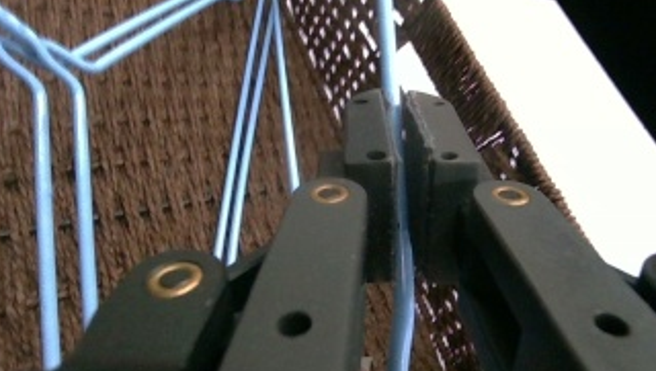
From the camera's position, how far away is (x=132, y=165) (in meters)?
0.231

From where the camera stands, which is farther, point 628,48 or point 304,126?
point 628,48

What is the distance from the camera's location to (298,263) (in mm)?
64

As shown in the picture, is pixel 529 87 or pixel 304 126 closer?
pixel 304 126

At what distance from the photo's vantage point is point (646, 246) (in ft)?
1.450

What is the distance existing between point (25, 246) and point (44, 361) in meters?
0.047

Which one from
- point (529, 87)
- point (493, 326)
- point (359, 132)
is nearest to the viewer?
point (493, 326)

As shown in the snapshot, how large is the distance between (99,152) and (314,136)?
125 mm

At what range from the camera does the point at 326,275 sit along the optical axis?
6.1cm

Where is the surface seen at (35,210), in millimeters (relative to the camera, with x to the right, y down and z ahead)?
(-125, 10, 204)

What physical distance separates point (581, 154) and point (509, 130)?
33.6 cm

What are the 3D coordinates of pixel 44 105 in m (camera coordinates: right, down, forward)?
(-0.136, -0.039, 0.225)

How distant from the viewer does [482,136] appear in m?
0.211

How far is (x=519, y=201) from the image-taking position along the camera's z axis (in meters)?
0.076

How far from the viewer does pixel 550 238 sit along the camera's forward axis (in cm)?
6.6

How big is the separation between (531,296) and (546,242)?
12 mm

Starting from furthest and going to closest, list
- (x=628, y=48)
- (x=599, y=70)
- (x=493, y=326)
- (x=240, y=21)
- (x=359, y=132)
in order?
(x=628, y=48), (x=599, y=70), (x=240, y=21), (x=359, y=132), (x=493, y=326)

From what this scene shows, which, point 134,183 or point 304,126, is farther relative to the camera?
point 304,126

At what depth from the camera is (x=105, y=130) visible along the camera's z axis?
0.233 metres

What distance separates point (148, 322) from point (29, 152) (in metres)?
0.196

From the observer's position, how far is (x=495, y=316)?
0.249ft

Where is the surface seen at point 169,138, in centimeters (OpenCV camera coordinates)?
(-8.4, -2.6, 24.7)

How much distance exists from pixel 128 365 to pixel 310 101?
0.891ft
